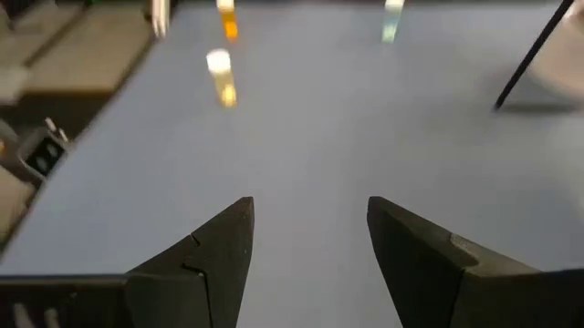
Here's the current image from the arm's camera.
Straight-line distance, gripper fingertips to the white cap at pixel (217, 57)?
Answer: About 12.0 inches.
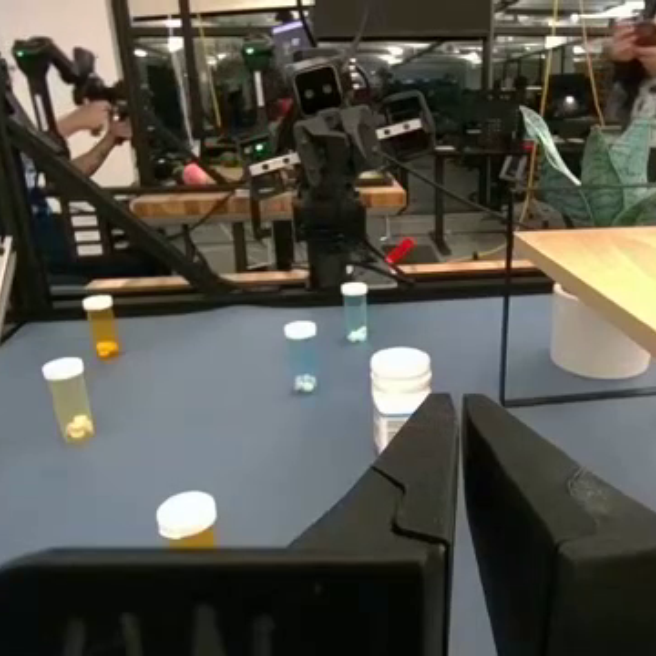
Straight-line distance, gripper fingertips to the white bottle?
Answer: About 10.7 inches.
